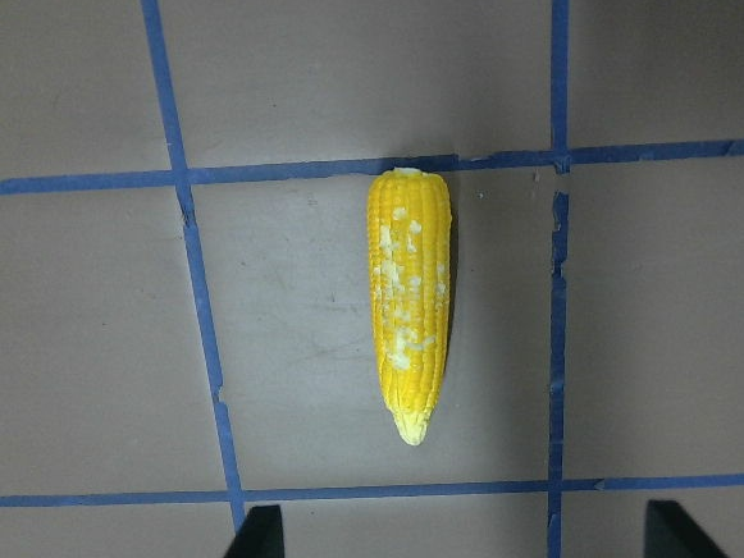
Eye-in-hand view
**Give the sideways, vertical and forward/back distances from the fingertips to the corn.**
Left by 1cm, up by 3cm and forward by 20cm.

